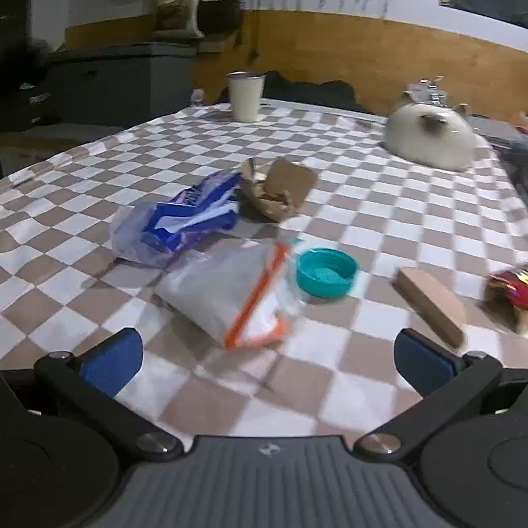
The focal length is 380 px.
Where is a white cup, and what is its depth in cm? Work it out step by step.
Position in the image: (246, 95)
Edge pixels: (228, 97), (262, 97)
Span in the image = 262 - 228 = 34 px
Real span ~ 7.2 cm
Distance from the camera = focal length * real span / span in the image = 380 * 7.2 / 34 = 80.5 cm
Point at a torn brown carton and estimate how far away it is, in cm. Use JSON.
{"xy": [277, 190], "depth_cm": 38.5}
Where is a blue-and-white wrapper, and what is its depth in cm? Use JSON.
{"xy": [183, 223], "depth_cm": 28.8}
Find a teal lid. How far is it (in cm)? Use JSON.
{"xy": [327, 271], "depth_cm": 31.1}
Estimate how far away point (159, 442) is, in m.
0.060
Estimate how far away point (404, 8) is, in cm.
131.4
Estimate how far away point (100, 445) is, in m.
0.056
